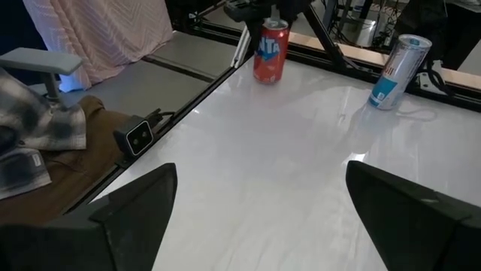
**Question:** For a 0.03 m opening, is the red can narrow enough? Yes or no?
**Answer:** no

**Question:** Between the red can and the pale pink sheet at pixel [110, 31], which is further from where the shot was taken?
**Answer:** the pale pink sheet

